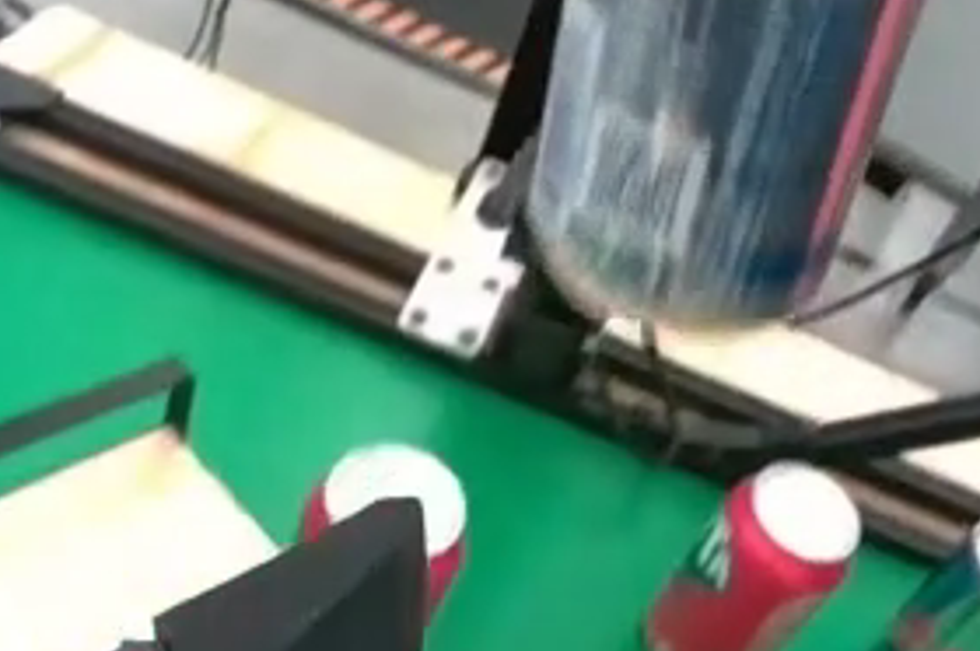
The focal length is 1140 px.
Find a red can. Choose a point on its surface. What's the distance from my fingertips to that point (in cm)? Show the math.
Where the fingertips would meet: pixel (740, 569), depth ≈ 11.0 cm
Red can: pixel (761, 572), depth ≈ 51.8 cm
Ahead = object depth - fingertip depth = 51.8 - 11.0 = 40.8 cm
Right of the fingertips ≈ 4.7 cm
Down from the fingertips ≈ 7.3 cm
Straight-line distance = √(ahead² + right² + down²) = √(40.8² + 4.7² + 7.3²) = 41.7 cm
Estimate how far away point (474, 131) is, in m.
2.317
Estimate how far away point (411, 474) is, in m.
0.446
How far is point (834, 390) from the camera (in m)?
0.798
